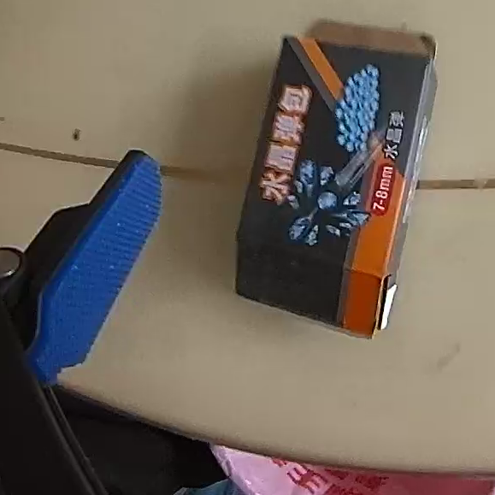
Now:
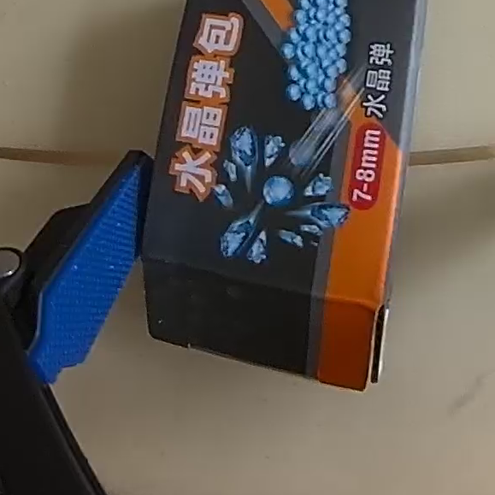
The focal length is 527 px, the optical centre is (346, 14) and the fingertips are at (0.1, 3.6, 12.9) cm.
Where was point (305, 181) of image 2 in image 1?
[345, 196]
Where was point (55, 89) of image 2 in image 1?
[172, 122]
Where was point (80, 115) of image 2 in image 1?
[193, 143]
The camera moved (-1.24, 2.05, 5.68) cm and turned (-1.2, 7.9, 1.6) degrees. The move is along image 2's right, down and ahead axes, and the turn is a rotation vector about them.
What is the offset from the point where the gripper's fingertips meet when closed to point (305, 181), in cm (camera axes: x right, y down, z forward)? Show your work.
Same point in image 1: (345, 196)
Lens distortion: small
Corrected for the turn = (345, 196) rotated by (1.2, -7.9, -1.6) degrees = (277, 186)
Parallax in x = 277 - 305 = -28 px
Pixels from centre = 277 - 346 = -69 px
Depth = (focal length * move right - pixels from centre * move ahead) / parallax = (527 * (-1.24) - (-69) * 5.68) / (-28) = (-653.48 - (-391.92)) / (-28) = -261.56 / (-28) = 9.3 cm
Right of the camera = (x - centre x) * depth / focal length = (305 - 346) * 9.3 / 527 = -0.7 cm
Down from the camera = (y - centre y) * depth / focal length = (181 - 14) * 9.3 / 527 = 2.9 cm
From the fingertips = (right, down, depth) - fingertips = (-0.7, 2.9, 9.3) - (0.1, 3.6, 12.9) = (-0.8, -0.7, -3.6) cm
Between the fingers? maybe
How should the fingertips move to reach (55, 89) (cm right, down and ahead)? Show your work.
Same point in image 1: (172, 122)
Lens distortion: too large to triangulate
Estimated depth ~ 13.7 cm
Right of the camera ~ -8.6 cm
Down from the camera ~ 2.2 cm
From the fingertips = (right, down, depth) - fingertips = (-8.6, 2.2, 13.7) - (0.1, 3.6, 12.9) = (-8.7, -1.4, 0.8) cm
Between the fingers? no
